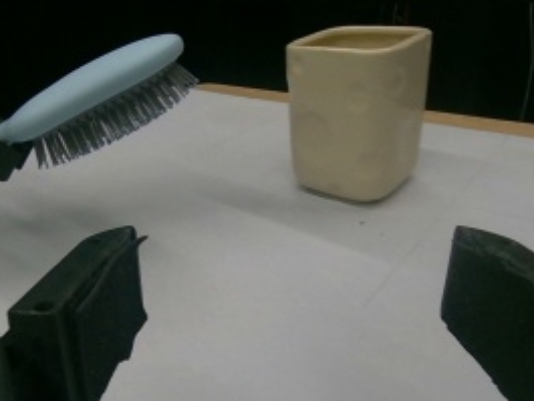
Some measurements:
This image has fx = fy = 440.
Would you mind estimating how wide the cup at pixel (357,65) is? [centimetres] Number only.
9.1

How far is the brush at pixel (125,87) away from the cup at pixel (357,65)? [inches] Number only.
5.4

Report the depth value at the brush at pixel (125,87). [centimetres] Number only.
25.3

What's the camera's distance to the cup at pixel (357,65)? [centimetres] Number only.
26.4

